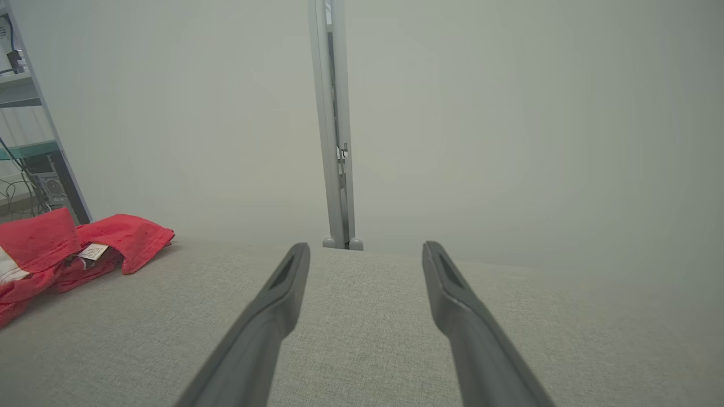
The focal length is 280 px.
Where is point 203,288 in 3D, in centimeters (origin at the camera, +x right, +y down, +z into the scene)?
(-20.0, 11.0, 35.3)

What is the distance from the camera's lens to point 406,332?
27.8cm

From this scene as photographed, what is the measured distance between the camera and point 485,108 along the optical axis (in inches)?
22.11

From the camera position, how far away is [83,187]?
3.103ft

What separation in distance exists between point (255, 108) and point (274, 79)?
86mm

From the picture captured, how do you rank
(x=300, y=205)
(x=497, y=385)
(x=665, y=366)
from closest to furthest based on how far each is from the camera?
(x=497, y=385)
(x=665, y=366)
(x=300, y=205)

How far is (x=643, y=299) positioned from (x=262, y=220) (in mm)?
792

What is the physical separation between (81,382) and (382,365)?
0.27 m

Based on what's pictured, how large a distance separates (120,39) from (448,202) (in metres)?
0.93

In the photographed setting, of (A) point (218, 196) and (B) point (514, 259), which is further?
(A) point (218, 196)

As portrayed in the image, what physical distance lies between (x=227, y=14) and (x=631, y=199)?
934 mm

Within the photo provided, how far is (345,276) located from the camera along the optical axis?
378mm

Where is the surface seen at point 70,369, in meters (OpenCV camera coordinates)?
(-0.267, 0.155, 0.242)

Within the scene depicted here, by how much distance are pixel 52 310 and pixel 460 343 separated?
48.6 centimetres

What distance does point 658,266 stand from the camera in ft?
1.86

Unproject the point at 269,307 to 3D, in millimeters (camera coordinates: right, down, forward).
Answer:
(-25, 29, 76)

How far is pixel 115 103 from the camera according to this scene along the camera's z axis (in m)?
0.78

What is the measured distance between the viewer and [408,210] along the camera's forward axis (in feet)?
2.25

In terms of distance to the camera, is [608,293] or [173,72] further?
[173,72]

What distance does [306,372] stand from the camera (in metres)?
0.23

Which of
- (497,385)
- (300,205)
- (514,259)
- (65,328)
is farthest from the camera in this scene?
(300,205)

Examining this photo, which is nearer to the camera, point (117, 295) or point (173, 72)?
point (117, 295)

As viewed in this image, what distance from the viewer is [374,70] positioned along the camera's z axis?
594 millimetres
